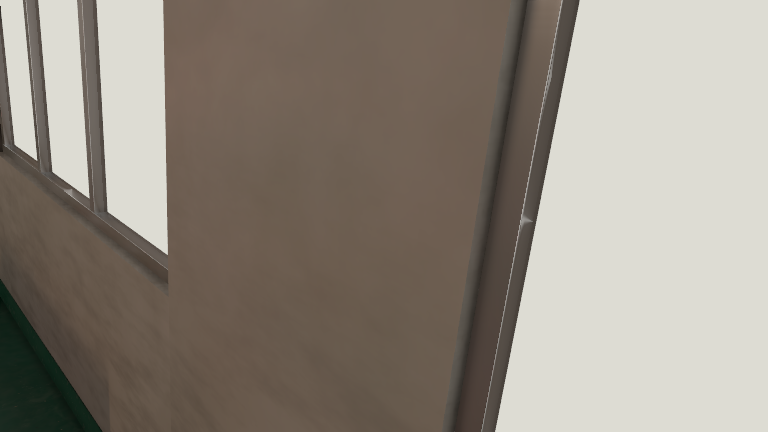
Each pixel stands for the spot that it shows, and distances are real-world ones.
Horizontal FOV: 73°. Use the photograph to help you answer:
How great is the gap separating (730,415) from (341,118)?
55.7cm

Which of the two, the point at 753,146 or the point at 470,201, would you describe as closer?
the point at 753,146

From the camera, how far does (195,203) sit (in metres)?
1.062

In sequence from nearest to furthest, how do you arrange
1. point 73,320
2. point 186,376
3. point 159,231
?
point 186,376, point 159,231, point 73,320

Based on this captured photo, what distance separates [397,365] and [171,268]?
0.704 metres

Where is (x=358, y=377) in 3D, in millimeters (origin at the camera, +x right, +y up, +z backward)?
(-38, -241, -772)

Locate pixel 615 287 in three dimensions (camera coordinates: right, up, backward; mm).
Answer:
(249, -77, -557)

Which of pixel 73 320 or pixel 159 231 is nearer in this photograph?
pixel 159 231

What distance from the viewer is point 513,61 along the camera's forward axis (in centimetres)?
55.4

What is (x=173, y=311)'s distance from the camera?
121.7 cm

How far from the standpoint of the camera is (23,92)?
85.28 inches

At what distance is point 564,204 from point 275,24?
1.671ft

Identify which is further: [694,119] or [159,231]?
[159,231]

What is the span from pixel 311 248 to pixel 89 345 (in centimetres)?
134.7

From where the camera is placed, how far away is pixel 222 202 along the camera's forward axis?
0.983m

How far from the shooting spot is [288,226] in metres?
0.843

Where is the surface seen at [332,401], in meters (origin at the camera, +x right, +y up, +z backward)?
(-0.082, -0.296, -0.826)

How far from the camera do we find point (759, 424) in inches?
18.95

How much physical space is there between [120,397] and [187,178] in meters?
0.914

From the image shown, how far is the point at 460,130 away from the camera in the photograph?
0.584 metres

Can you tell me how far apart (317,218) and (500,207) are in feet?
0.996

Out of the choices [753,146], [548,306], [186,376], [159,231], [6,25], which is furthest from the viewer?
[6,25]

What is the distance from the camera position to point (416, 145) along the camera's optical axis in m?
0.632
